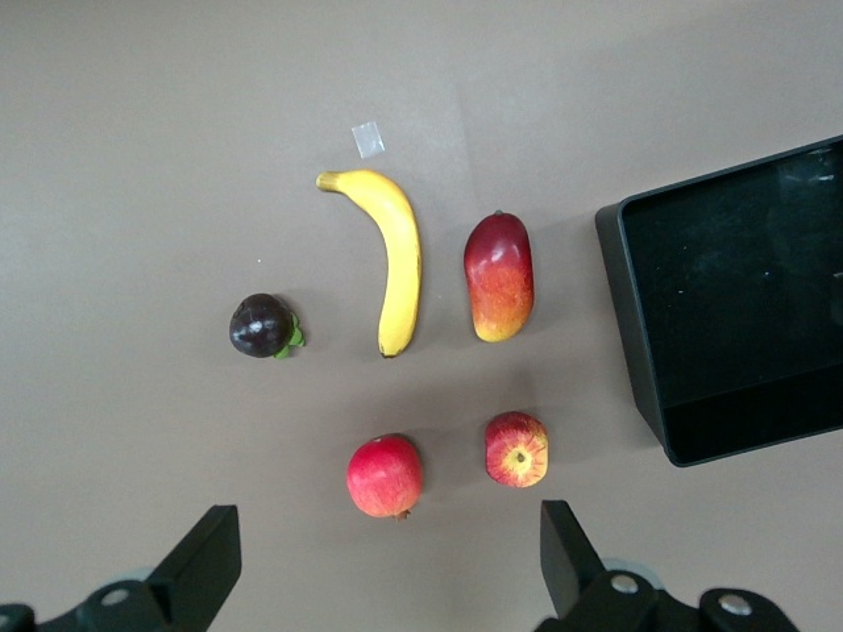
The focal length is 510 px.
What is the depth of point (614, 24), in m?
0.46
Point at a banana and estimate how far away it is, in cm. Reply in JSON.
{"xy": [366, 187], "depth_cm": 47.2}
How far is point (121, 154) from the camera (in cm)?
50.0
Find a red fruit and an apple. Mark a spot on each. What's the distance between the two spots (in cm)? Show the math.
Red fruit: pixel (385, 477), depth: about 49.3 cm
Apple: pixel (516, 435), depth: about 48.7 cm
Difference across the image: about 13.3 cm
Depth difference = 49.3 - 48.7 = 0.6 cm
Straight-line distance = sqrt(difference across the image^2 + depth difference^2) = sqrt(13.3^2 + 0.6^2) = 13.3 cm
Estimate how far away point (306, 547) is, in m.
0.58
